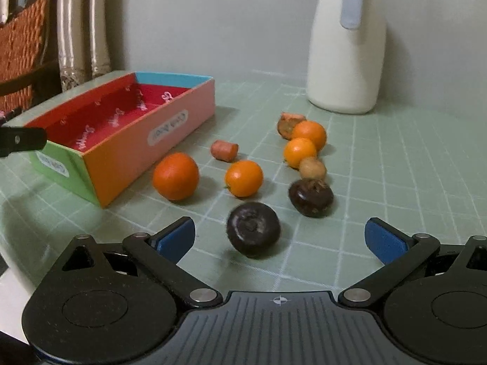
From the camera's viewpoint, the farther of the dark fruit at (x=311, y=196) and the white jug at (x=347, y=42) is the white jug.
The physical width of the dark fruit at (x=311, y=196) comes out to 3.7 centimetres.
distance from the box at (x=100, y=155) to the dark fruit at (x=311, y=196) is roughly 17.9 centimetres
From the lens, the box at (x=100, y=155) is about 18.2 centimetres away.
